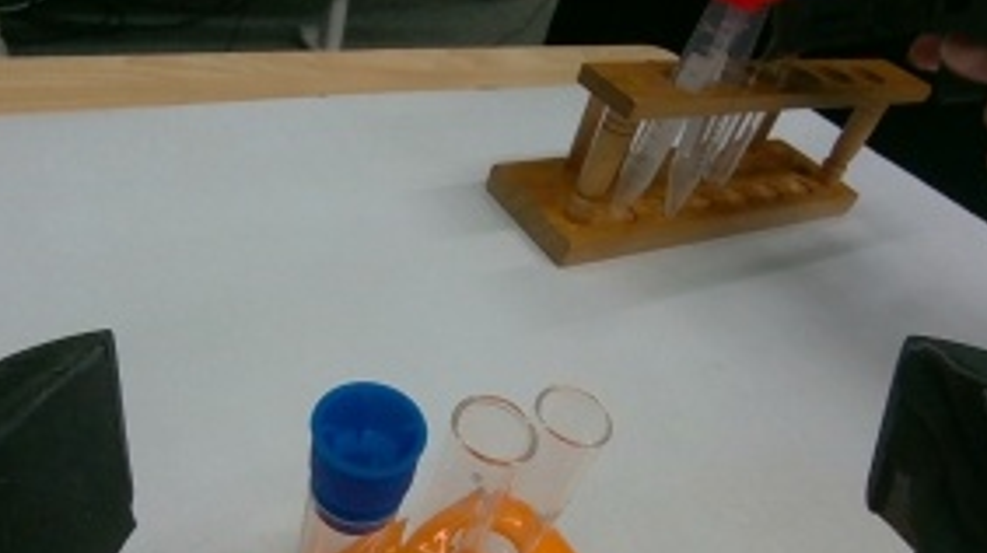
Question: Looking at the blue cap at (369,425), how wide is it in centimeters?
Answer: 1.4 cm

